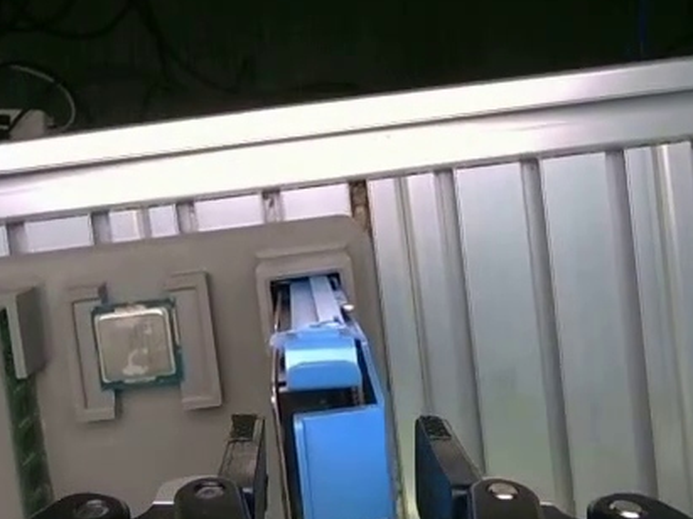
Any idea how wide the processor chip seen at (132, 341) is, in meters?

It's about 0.036 meters across.

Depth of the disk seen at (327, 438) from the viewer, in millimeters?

About 149 millimeters from the camera.

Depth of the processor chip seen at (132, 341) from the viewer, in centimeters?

I'd say 28.7 centimeters.

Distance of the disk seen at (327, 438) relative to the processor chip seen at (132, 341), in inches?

Approximately 6.3 inches.

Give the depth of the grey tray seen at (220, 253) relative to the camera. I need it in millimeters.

It's 299 millimeters away.

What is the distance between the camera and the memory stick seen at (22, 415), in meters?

Its depth is about 0.284 meters.

